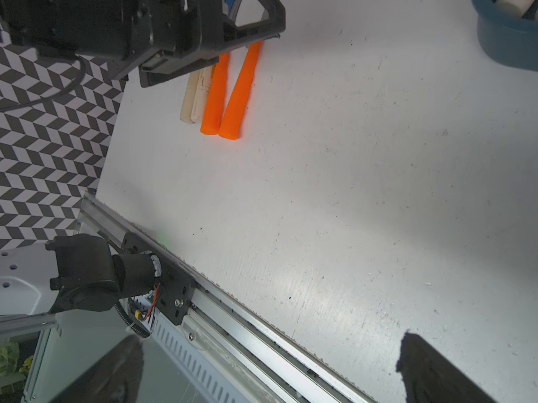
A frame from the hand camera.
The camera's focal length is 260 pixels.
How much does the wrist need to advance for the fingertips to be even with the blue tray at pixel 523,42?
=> The remaining forward travel before the fingers are even with the blue tray at pixel 523,42 is 0.137 metres.
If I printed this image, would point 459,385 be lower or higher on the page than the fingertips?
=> Point 459,385 is lower in the image.
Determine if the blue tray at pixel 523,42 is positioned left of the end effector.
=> no
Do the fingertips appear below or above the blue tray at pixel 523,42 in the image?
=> In the image, the fingertips are below the blue tray at pixel 523,42.
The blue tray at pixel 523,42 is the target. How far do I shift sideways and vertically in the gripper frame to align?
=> To center the blue tray at pixel 523,42 on the tool axis, the gripper moves 0.179 metres right and 0.097 metres up.
